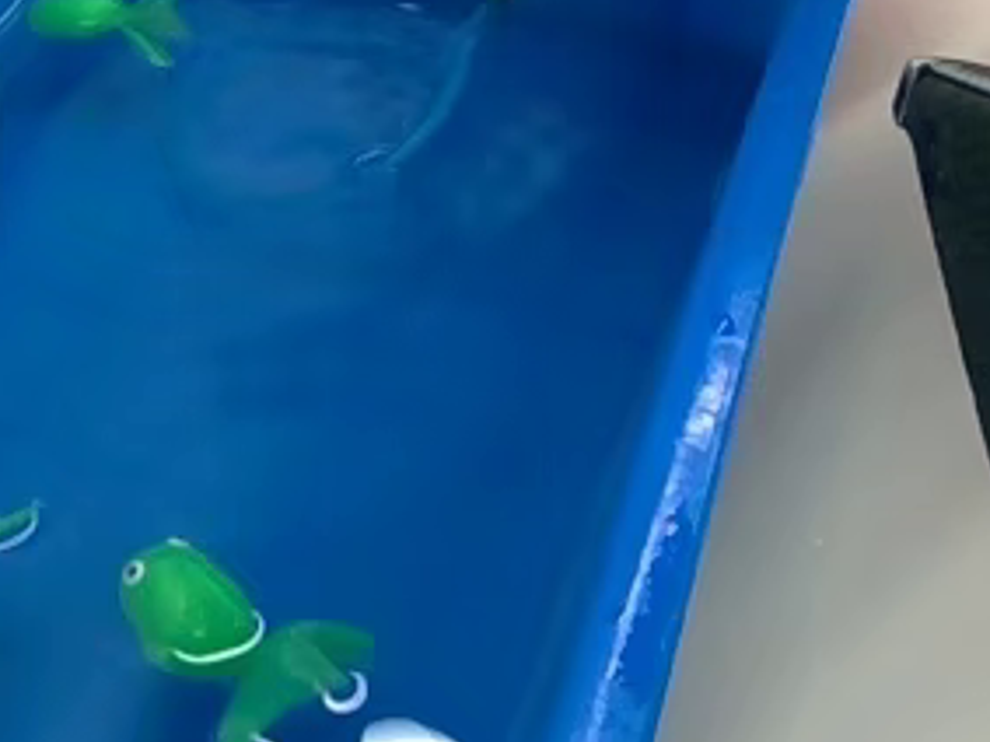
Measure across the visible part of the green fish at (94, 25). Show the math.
Physical size ~ 3.8 cm
Endpoints: (33, 28), (183, 21)
Apparent size = sqrt((183 - 33)**2 + (28 - 21)**2) = 150 px
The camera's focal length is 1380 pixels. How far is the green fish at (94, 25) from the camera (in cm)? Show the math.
Depth = focal length * physical size / apparent size = 1380 * 3.8 / 150 = 35.0 cm
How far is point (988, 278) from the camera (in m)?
0.089
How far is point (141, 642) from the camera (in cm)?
20.7
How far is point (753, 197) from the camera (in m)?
0.202
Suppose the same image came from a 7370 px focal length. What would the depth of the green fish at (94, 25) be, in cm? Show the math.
Depth = focal length * physical size / apparent size = 7370 * 3.8 / 150 = 186.7 cm
